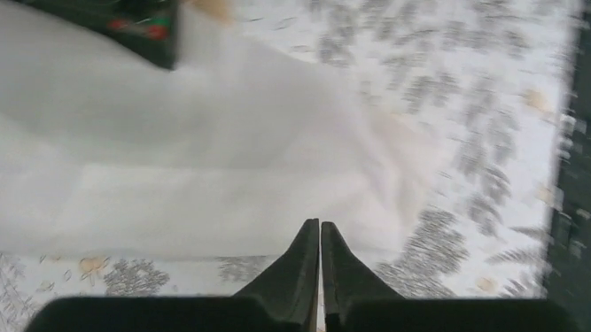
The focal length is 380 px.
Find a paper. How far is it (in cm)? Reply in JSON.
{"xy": [120, 157], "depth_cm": 24.8}
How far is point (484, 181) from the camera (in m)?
0.249
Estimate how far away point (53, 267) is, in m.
0.275
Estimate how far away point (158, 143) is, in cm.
25.0
